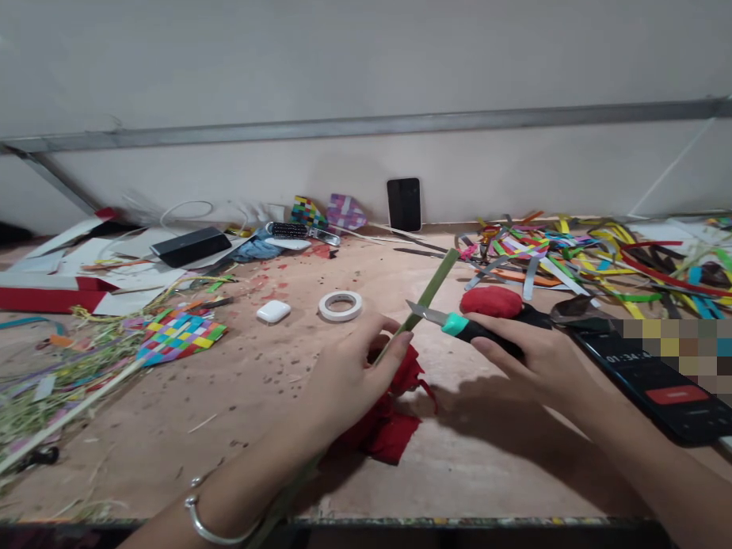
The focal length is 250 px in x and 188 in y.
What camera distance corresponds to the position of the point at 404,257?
522mm

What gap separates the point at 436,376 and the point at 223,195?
68.6 cm

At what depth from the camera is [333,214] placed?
0.608 m

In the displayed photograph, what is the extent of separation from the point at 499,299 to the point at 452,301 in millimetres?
73

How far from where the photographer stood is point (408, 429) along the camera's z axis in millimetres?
254

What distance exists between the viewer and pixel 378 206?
1.966 feet

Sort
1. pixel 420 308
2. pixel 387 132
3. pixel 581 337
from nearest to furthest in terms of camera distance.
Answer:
pixel 420 308
pixel 581 337
pixel 387 132

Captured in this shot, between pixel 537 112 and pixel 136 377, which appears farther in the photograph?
pixel 537 112

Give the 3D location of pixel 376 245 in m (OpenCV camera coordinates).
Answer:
(0.025, -0.090, 0.574)

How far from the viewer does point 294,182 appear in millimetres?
588

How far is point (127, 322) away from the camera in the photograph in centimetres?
41.9

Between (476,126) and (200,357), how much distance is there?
678mm

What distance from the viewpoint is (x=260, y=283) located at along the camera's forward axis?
1.606 feet

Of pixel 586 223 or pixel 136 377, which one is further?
pixel 586 223

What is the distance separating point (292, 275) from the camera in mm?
502

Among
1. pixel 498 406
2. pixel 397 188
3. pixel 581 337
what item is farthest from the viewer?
pixel 397 188

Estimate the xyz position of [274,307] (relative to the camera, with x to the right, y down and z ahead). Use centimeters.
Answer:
(-14.5, 6.9, 40.5)

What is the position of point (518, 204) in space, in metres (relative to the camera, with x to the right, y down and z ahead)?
(0.373, -0.227, 0.587)

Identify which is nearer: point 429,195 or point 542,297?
point 542,297

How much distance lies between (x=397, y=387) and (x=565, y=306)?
298mm

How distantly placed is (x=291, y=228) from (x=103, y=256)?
41.2cm

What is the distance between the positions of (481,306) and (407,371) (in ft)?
0.530

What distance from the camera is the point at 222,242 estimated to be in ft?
1.887
